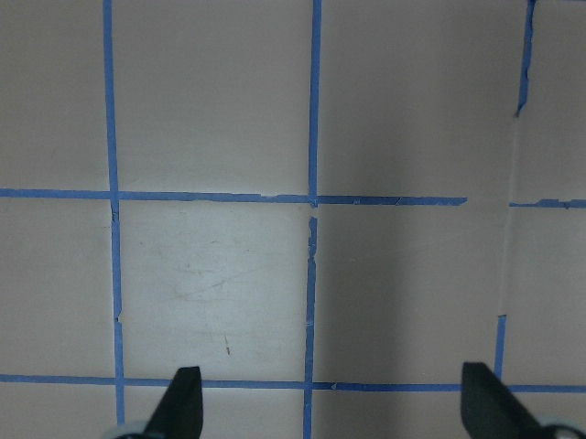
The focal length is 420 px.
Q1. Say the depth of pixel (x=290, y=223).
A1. 20.4 inches

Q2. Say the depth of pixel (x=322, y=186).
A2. 20.2 inches

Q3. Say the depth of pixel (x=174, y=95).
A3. 19.6 inches

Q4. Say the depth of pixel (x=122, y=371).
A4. 21.4 inches

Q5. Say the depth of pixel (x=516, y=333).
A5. 21.1 inches

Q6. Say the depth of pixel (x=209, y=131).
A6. 19.8 inches

